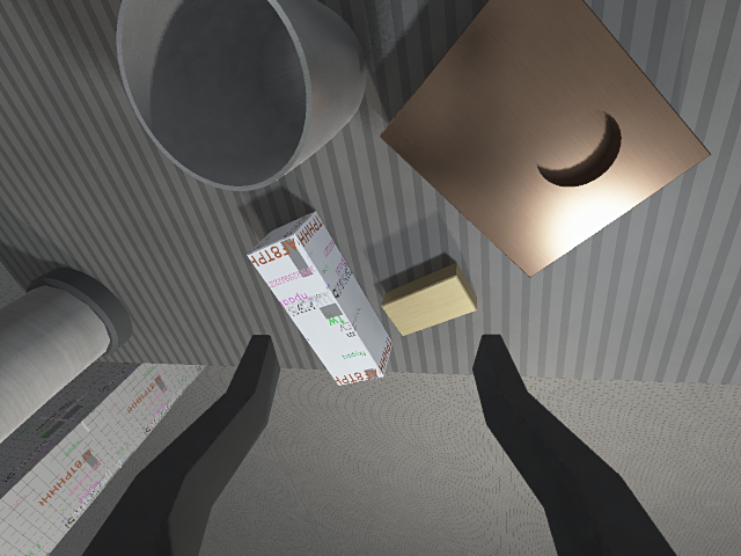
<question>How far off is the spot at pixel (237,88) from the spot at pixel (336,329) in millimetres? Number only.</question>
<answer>145</answer>
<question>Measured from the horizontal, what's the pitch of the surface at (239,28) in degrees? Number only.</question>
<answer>86</answer>
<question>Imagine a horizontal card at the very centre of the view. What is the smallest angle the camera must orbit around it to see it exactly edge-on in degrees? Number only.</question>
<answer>55</answer>
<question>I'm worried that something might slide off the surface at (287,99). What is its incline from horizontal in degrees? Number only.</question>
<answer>0</answer>
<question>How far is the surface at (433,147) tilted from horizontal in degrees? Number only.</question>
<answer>0</answer>
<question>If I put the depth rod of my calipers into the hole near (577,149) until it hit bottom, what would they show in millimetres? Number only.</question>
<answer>11</answer>
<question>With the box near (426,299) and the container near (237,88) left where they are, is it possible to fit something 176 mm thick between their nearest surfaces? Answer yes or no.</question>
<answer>No</answer>
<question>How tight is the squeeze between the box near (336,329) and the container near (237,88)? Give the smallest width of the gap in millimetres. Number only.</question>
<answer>44</answer>
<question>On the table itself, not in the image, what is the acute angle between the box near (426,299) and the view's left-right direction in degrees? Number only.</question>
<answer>34</answer>
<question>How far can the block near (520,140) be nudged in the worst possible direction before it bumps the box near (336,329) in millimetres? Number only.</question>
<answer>70</answer>
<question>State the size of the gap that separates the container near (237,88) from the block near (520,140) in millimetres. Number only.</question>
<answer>17</answer>
